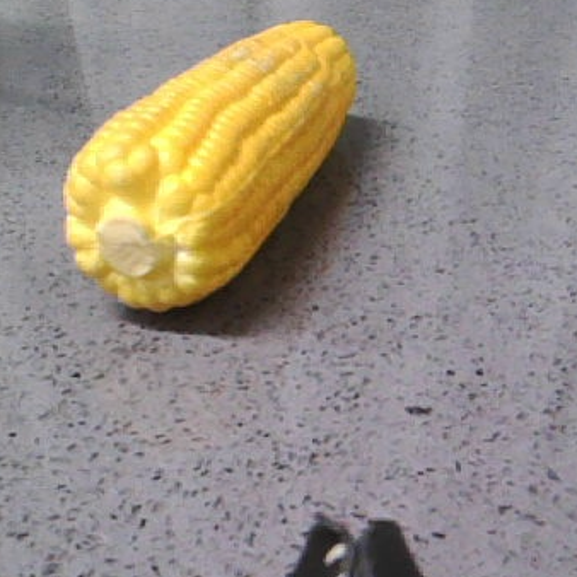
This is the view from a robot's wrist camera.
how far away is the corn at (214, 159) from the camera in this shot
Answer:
8 inches.
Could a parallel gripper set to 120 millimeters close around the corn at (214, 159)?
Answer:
Yes.
